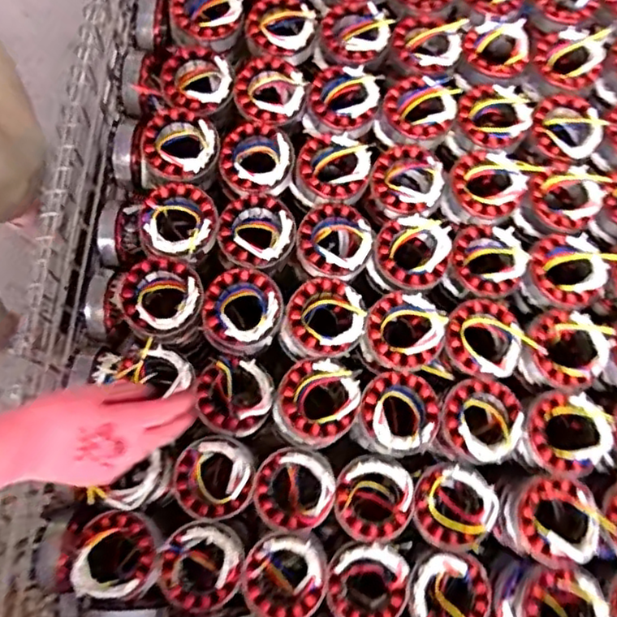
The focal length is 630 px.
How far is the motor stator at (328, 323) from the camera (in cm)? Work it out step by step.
Endpoints: (283, 318), (365, 318)
Real size ≈ 9.3 cm
Size in the image = 365 - 283 = 82 px
Depth = focal length · real size / size in the image = 630 · 9.3 / 82 = 71.5 cm
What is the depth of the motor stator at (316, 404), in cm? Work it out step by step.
Endpoints: (317, 359), (317, 449)
Real size ≈ 9.9 cm
Size in the image = 449 - 359 = 90 px
Depth = focal length · real size / size in the image = 630 · 9.9 / 90 = 69.3 cm
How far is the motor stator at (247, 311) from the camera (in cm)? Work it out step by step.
Endpoints: (242, 267), (242, 356)
Real size ≈ 9.9 cm
Size in the image = 356 - 267 = 89 px
Depth = focal length · real size / size in the image = 630 · 9.9 / 89 = 70.1 cm
